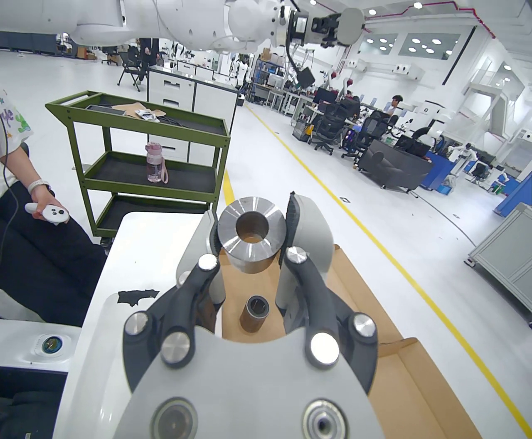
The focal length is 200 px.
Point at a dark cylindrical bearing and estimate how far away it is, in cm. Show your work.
Pixel: (255, 302)
Edges: (246, 330), (262, 297)
Size in pixels = sqrt((262 - 246)^2 + (330 - 297)^2) = 37 px
Actual size: about 8.0 cm
Depth = focal length * actual size / size in pixels = 200 * 8.0 / 37 = 43.2 cm
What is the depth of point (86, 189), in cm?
88.4
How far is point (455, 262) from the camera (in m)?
1.964
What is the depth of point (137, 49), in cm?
366.1
